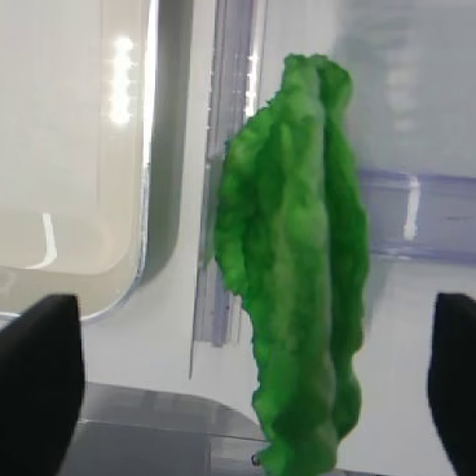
Along the approach vector, what's the offset from the TCP to the white tray at <4, 198>? A rough figure will do. Answer: Around 128 mm forward.
Left of the end effector or right of it, where's the white tray at <4, 198>? Answer: The white tray at <4, 198>? left.
